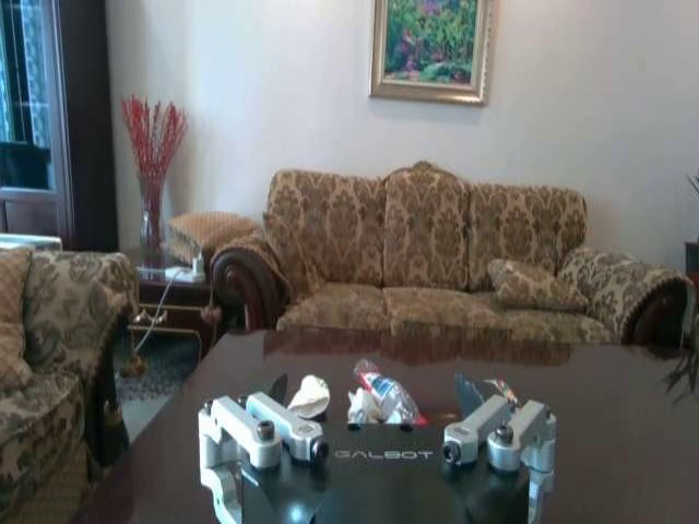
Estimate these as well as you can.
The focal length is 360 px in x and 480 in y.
Query: From pixel (125, 85), how far is pixel (285, 96)? Answer in m. Round it.
Result: 1.1 m
Query: Please report the distance between the lens and pixel (330, 262). Answer in m. Round it.
Result: I'd estimate 2.0 m.
Query: Camera-to-pixel (496, 64) range? Answer in m. Round it.
Result: I'd estimate 2.3 m.
Query: What depth does the camera see pixel (125, 85) at? Answer in m. Round it.
Result: About 2.3 m.
Query: How far does pixel (68, 226) lie from the point of view of this shot? Answer in m. Round it.
Result: Maybe 2.0 m.
